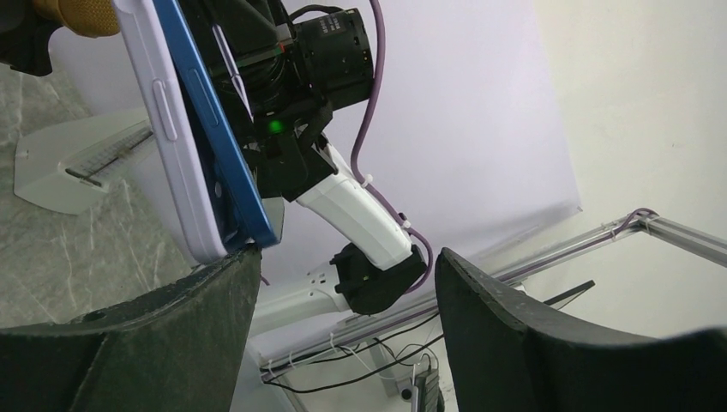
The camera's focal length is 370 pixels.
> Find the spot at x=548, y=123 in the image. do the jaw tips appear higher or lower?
lower
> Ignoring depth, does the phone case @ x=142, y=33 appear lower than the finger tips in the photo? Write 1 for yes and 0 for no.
0
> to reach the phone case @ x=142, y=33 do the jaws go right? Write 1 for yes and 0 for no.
0
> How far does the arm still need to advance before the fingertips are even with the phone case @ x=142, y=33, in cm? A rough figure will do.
2 centimeters
